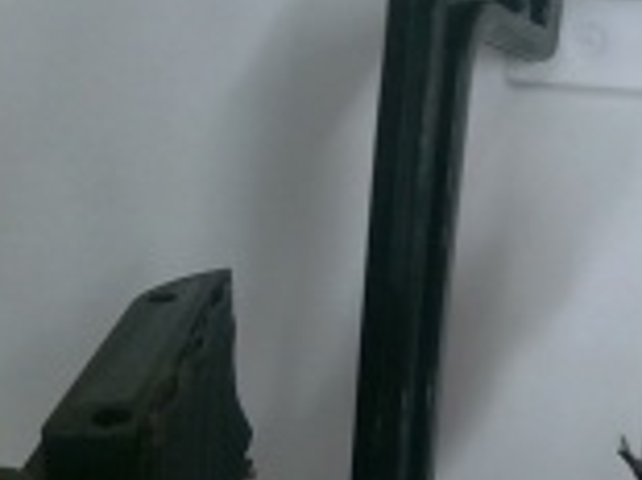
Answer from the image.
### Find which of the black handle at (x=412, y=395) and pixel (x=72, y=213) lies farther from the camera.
Pixel (x=72, y=213).

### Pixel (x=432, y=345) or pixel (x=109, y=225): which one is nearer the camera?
Pixel (x=432, y=345).

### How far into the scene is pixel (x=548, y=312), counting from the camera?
Approx. 14.6 cm.

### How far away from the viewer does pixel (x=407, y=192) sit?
Approx. 10.5 cm.

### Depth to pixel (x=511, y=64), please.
Approx. 14.1 cm.

